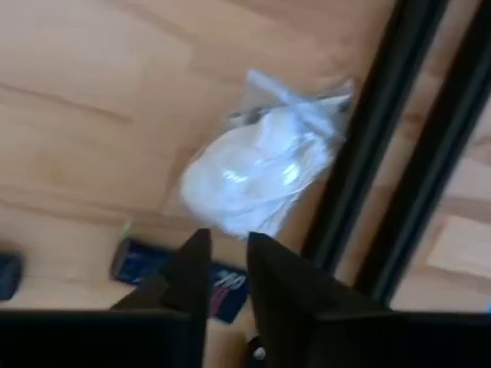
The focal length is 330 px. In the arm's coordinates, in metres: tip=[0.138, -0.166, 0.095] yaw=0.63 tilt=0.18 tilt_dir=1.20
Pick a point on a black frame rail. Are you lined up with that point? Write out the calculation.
Black frame rail: at (489, 41)
Where the gripper would land: (194, 180)
Offset right in the picture ≈ 0.181 m
Offset up in the picture ≈ 0.078 m
Picture right, in the arm's axes = (cos(yaw), sin(yaw)) = (cos(0.63), sin(0.63)) = (0.808, 0.589)
Picture up, in the arm's axes = (-sin(yaw), cos(yaw)) = (-0.589, 0.808)
Move = offset right * picture right + offset up * picture up = 0.181 * (0.808, 0.589) + 0.078 * (-0.589, 0.808) = (0.100, 0.170) m
Goal = tip + move = (0.138, -0.166) + (0.100, 0.170) = (0.238, 0.004) m
Distance to move = sqrt(0.100^2 + 0.170^2) = 0.197 m
Lined up (within 0.02 m)? 0.197 >= 0.02, so no
